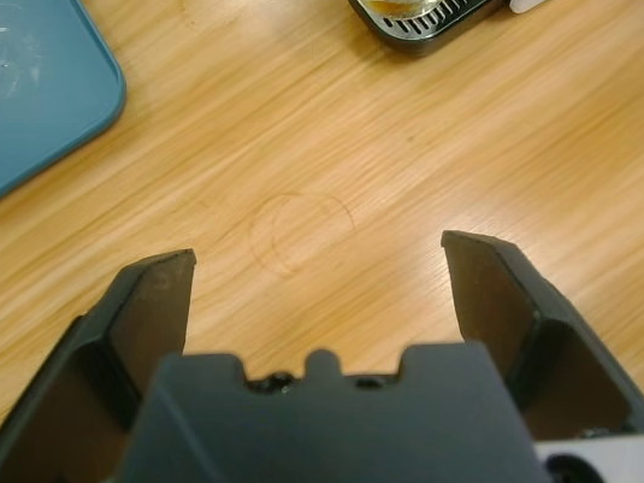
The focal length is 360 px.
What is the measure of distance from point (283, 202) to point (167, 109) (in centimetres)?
11.0

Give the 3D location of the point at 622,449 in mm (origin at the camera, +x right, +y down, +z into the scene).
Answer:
(41, 28, 46)

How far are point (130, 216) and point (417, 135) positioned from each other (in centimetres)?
21.2

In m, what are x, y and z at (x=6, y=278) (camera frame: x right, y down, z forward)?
(-0.225, 0.026, 0.249)

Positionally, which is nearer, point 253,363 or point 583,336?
point 583,336

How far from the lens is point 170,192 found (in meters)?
0.26

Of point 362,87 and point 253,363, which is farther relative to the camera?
point 362,87

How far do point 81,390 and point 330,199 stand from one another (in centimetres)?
20.4

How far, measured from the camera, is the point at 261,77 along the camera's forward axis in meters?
0.27

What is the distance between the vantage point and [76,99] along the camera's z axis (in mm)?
270

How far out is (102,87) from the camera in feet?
0.89

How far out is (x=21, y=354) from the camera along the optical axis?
0.24 metres

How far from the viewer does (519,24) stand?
27.7cm

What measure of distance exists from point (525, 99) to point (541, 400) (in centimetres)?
25.1

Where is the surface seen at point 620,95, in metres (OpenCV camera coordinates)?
(0.215, -0.105, 0.266)

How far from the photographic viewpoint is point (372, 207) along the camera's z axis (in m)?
0.26

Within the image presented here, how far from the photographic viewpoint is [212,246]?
0.826 feet

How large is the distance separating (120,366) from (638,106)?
35.4 centimetres

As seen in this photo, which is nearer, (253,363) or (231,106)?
(253,363)

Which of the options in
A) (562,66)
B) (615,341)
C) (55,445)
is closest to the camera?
(55,445)

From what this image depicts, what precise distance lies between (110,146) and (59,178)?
0.04 m

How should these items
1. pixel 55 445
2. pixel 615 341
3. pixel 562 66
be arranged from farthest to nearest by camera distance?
pixel 562 66
pixel 615 341
pixel 55 445

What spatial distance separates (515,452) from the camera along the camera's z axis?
4.2cm
